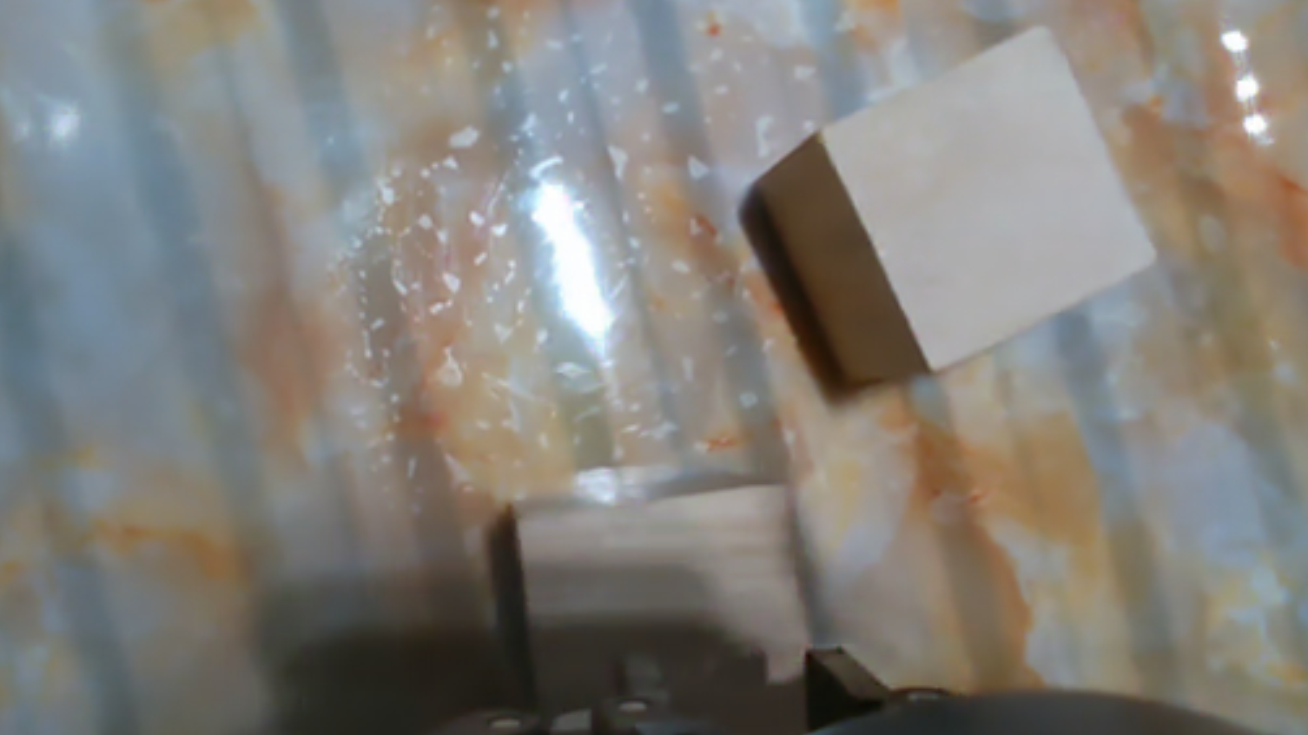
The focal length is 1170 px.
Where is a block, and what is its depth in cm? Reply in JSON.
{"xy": [952, 212], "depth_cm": 25.8}
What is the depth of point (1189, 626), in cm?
32.4
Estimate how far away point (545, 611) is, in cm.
25.2
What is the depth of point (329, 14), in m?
0.308
